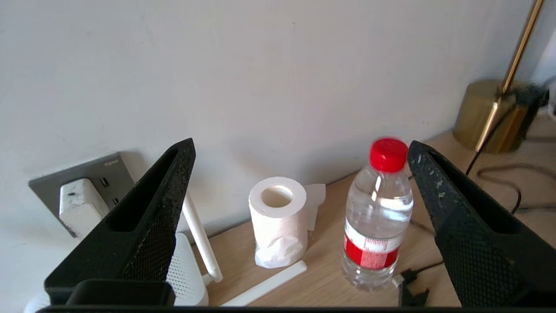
What distance separates the white router at pixel 184,269 from the camera? Tell me briefly.
Answer:
Somewhere near 15.2 inches.
Say how far the brass lamp at pixel 486,115 is from pixel 239,87. Tell me briefly.
Answer:
The distance is about 18.5 inches.
Tell me the distance between the camera and the dark grey wall socket at pixel 102,171. Tell me briefly.
Answer:
That's 13.0 inches.
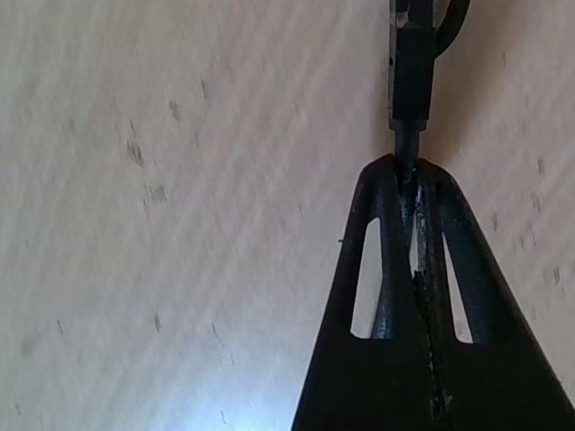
What distance separates pixel 122,334 from the camera? Tell me briefly.
Answer:
Somewhere near 6.2 inches.
Say how far pixel 122,334 is from pixel 540,276. Tell me briefly.
Answer:
The distance is about 4.5 inches.
Tell me the distance between the camera and pixel 42,21. Tell me briefly.
Answer:
That's 5.0 inches.
